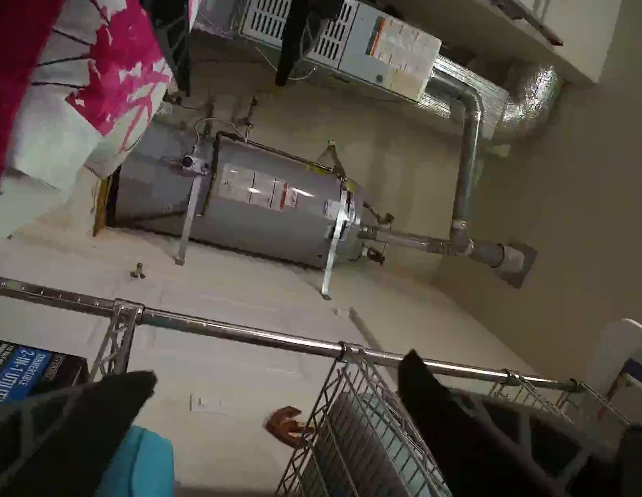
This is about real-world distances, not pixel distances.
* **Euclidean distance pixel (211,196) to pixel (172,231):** 0.34 m
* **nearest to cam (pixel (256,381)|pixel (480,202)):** pixel (256,381)
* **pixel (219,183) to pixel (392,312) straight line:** 1.26 m
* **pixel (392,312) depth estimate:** 2.36 m
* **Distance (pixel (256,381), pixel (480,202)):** 2.43 m
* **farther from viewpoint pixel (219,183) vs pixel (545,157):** pixel (545,157)
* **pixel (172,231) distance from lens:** 2.16 m
